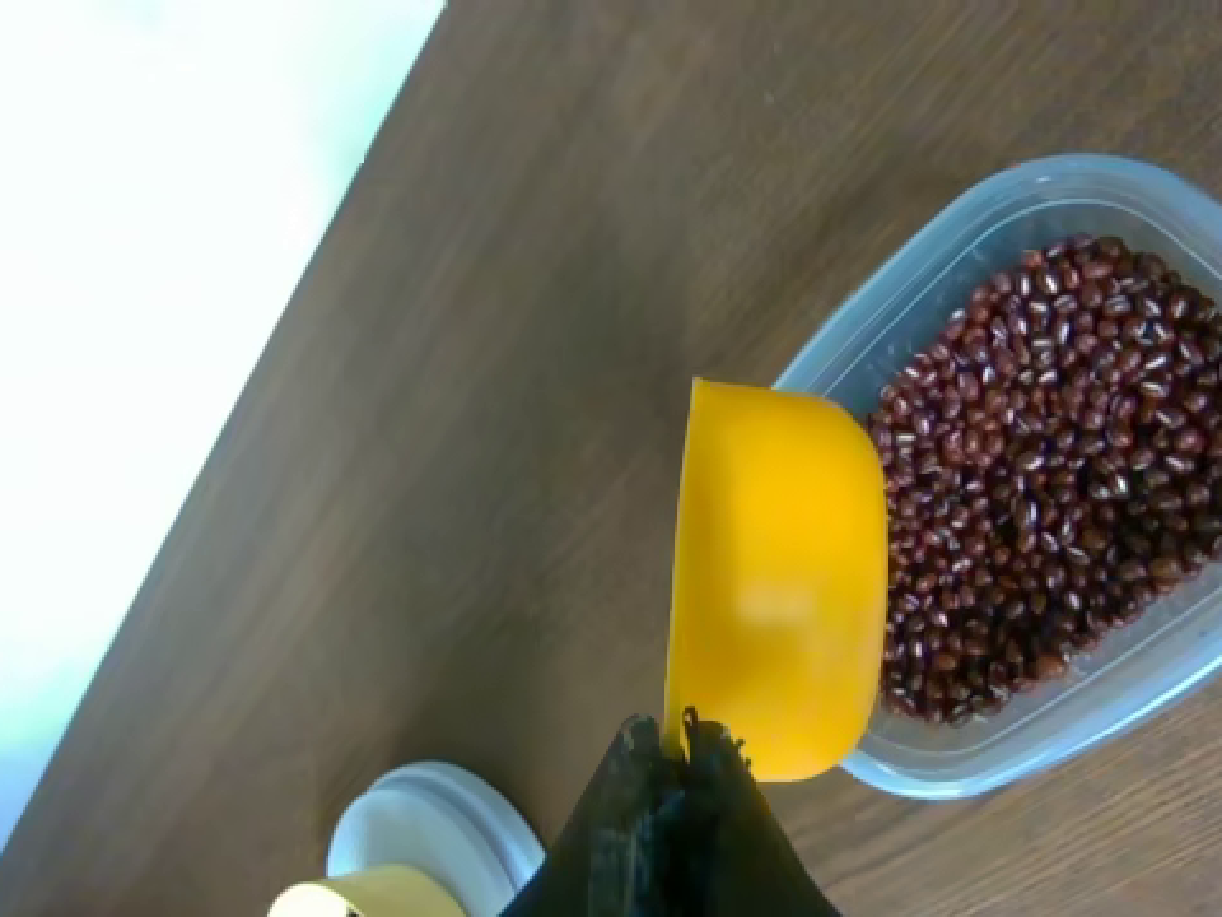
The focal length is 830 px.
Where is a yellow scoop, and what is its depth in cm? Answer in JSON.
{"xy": [782, 518], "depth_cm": 11.7}
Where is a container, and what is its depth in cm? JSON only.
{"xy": [1106, 194], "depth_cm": 18.5}
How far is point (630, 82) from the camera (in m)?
0.345
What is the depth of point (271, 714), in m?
0.524
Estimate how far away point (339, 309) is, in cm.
46.4
